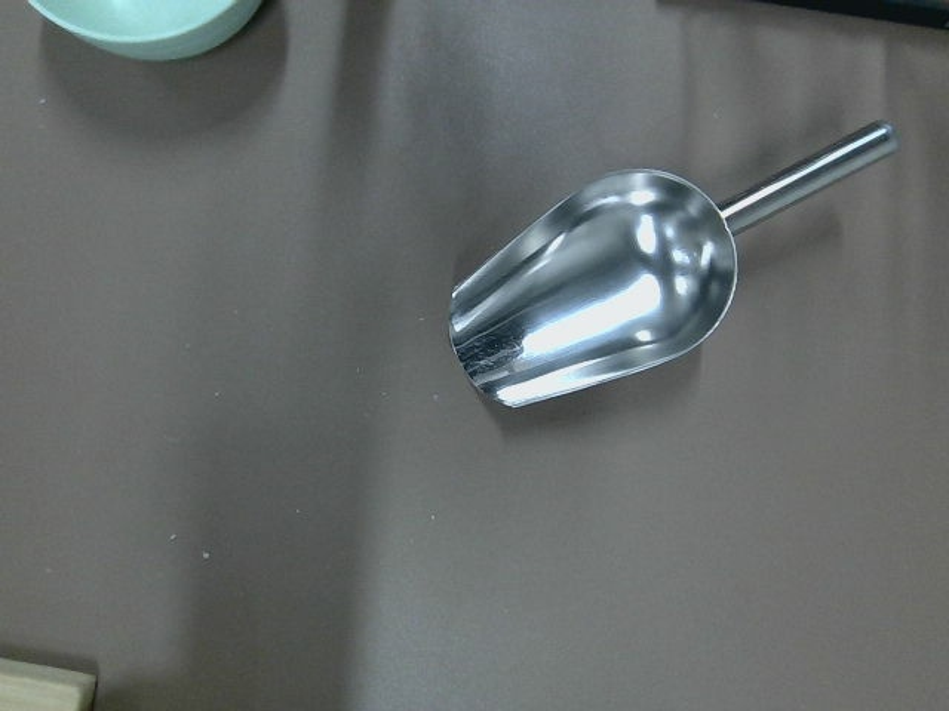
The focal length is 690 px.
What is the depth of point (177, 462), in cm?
35.6
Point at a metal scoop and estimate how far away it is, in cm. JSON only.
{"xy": [617, 282], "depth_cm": 35.0}
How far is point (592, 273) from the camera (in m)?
0.350
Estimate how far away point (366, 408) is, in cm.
36.3
